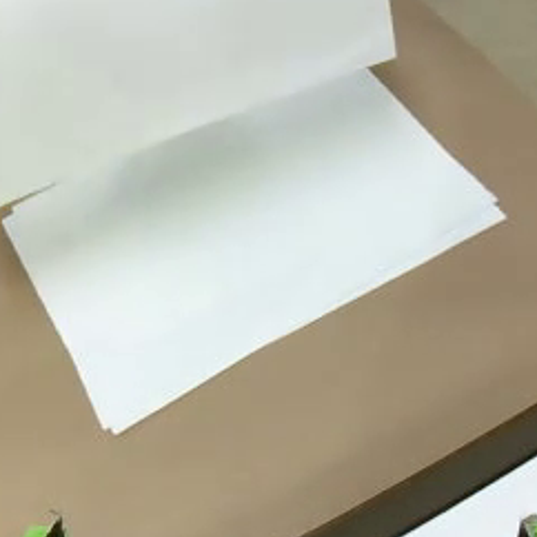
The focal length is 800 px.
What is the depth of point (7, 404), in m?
0.491
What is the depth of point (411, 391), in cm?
46.4
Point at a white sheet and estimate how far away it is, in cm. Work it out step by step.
Position in the image: (169, 260)
Edges: (55, 326), (418, 124)
Apparent size = √((418 − 55)² + (326 − 124)²) = 415 px
Real size ≈ 29.6 cm
Distance from the camera = focal length × real size / apparent size = 800 × 29.6 / 415 = 57.1 cm
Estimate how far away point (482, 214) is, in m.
0.525
